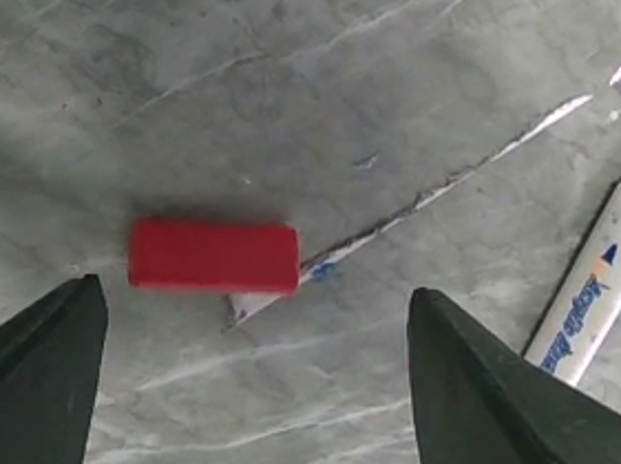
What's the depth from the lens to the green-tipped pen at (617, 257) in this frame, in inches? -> Roughly 7 inches
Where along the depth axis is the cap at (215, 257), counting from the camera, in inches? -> Roughly 6 inches
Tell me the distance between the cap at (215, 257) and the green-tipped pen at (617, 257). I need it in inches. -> Roughly 3 inches
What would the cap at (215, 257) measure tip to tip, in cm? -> Roughly 3 centimeters
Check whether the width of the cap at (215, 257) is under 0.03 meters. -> Yep
